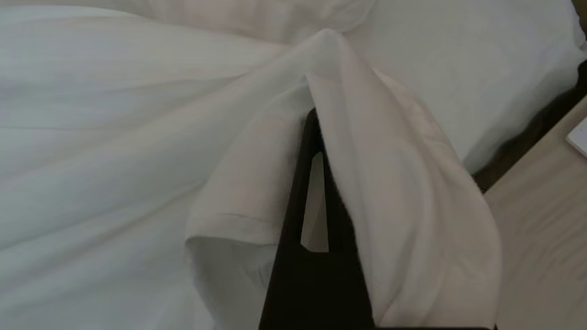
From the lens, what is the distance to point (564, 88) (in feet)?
1.498

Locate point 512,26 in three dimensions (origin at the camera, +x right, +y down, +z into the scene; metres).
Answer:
(0.214, -0.136, 0.410)

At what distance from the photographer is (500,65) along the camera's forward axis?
1.327ft

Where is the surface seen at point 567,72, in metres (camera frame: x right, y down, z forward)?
(0.283, -0.095, 0.431)

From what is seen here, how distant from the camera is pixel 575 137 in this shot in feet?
1.342

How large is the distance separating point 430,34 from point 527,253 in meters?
0.226

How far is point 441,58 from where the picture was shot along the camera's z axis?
1.338ft

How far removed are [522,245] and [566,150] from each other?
0.344ft

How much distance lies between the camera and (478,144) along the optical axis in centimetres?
41.3

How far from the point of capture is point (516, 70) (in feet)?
1.323

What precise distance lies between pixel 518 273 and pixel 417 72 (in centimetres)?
20.8

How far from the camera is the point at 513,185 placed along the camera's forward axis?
0.417 meters

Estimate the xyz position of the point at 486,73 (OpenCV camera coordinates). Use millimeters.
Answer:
(185, -87, 405)

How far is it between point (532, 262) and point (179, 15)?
37.9 cm

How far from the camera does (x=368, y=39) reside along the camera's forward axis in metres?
0.409

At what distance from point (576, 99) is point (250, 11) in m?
0.390

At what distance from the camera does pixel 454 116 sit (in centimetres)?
40.4
